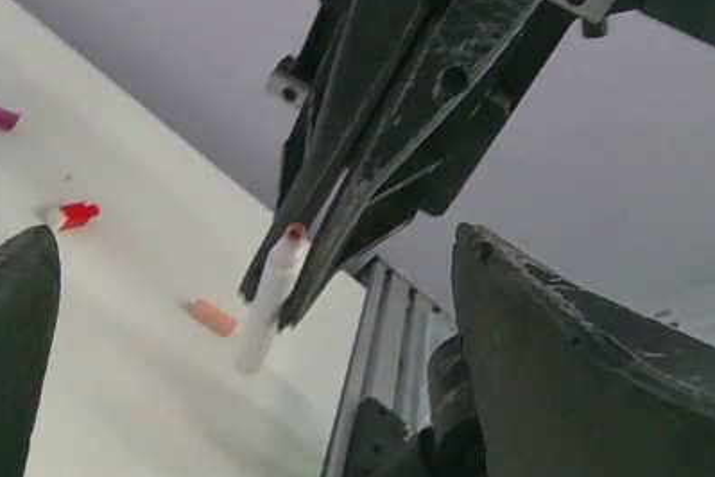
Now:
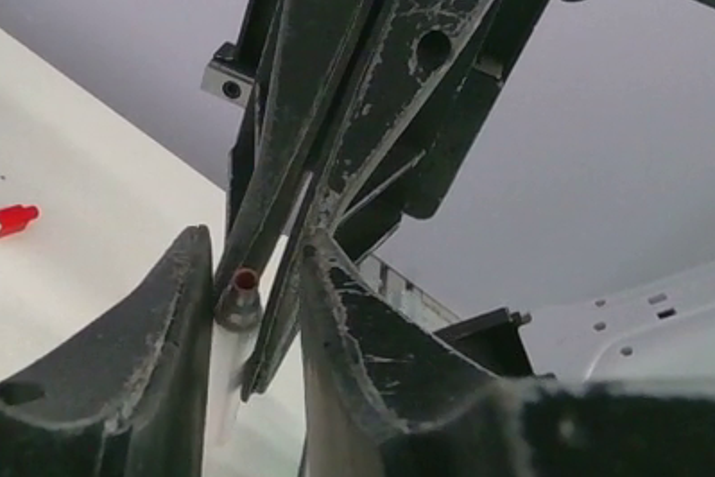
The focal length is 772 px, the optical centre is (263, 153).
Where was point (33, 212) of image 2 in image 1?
[94, 210]
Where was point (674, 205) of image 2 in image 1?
[694, 242]
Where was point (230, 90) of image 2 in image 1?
[288, 94]
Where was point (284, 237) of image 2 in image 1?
[324, 208]
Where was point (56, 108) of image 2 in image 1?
[116, 120]
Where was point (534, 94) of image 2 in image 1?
[562, 129]
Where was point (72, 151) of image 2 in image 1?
[129, 159]
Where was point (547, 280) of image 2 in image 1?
hidden
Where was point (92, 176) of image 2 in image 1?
[146, 182]
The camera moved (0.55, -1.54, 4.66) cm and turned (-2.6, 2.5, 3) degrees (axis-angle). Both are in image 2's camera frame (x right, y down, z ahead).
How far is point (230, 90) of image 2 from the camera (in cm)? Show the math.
Same point in image 1: (288, 94)
Lens distortion: small
Corrected for the turn = (288, 94) rotated by (2.6, -2.5, -3) degrees = (250, 58)
Disparity in y = 58 - 90 = -32 px
Pixels from centre = 58 - 153 = -95 px
Depth = (focal length · move down - pixels from centre · move ahead) / disparity = (772 · (-1.54) - (-95) · 4.66) / (-32) = (-1188.88 - (-442.7)) / (-32) = -746.18 / (-32) = 23.3 cm
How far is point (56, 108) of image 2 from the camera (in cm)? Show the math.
Same point in image 1: (116, 120)
Lens distortion: small
Corrected for the turn = (116, 120) rotated by (2.6, -2.5, -3) degrees = (78, 93)
Disparity in x = 78 - 56 = 22 px
Pixels from centre = 78 - 263 = -185 px
Depth = (focal length · move right - pixels from centre · move ahead) / disparity = (772 · 0.55 - (-185) · 4.66) / 22 = (424.6 - (-862.1)) / 22 = 1286.7 / 22 = 58.5 cm
